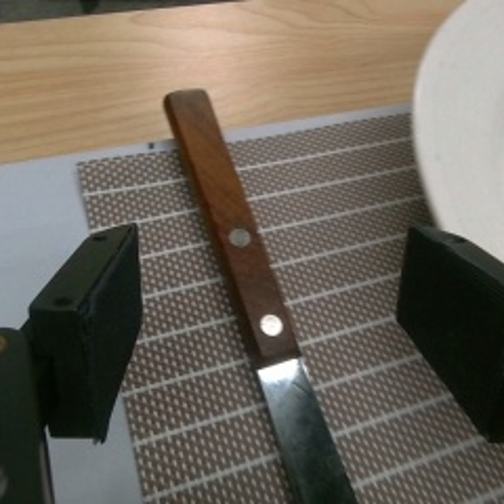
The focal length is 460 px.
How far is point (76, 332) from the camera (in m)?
0.07
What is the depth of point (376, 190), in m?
0.16
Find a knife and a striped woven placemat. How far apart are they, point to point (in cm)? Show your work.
Knife: at (309, 456), depth ≈ 11.6 cm
Striped woven placemat: at (328, 169), depth ≈ 16.3 cm
Offset across the image ≈ 8.3 cm
Depth offset = 16.3 - 11.6 = 4.7 cm
Straight-line distance = √(offset across the image² + depth offset²) = √(8.3² + 4.7²) = 9.5 cm
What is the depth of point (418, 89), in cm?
13.5
